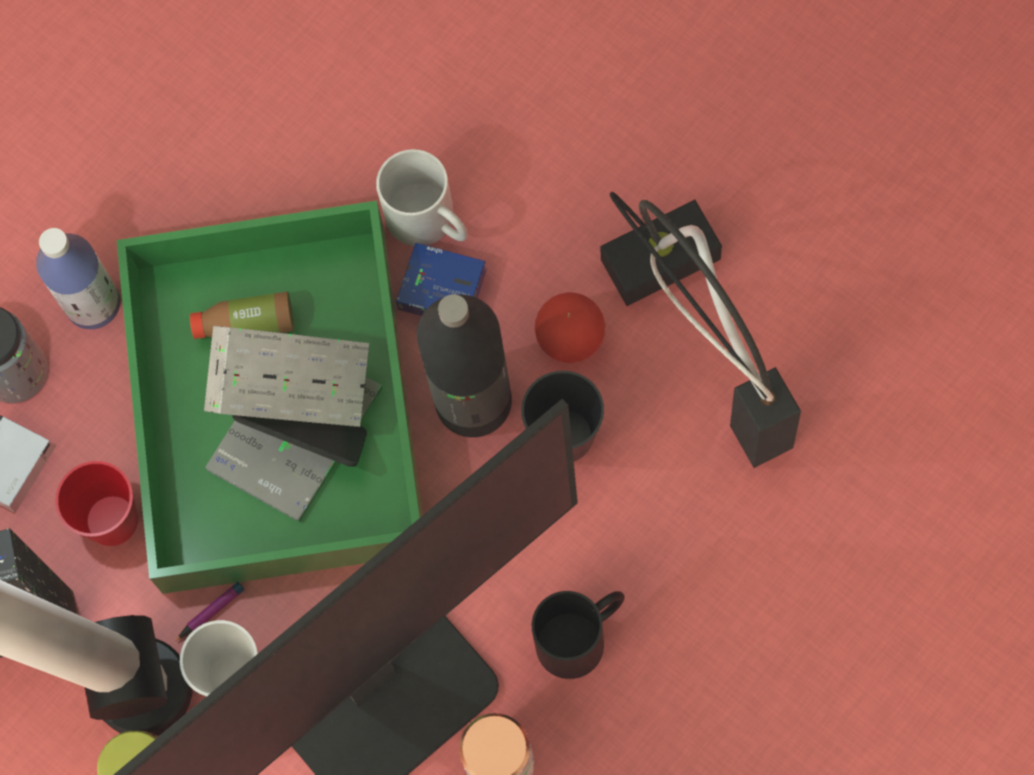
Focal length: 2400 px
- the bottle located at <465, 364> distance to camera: 8.2 feet.
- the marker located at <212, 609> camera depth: 8.7 feet.
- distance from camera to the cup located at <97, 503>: 8.9 feet.
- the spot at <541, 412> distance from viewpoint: 8.8 feet.
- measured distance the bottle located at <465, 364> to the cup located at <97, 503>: 1.6 feet.
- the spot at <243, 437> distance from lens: 8.9 feet.
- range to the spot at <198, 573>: 8.6 feet.
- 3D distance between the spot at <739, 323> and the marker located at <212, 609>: 2.2 feet.
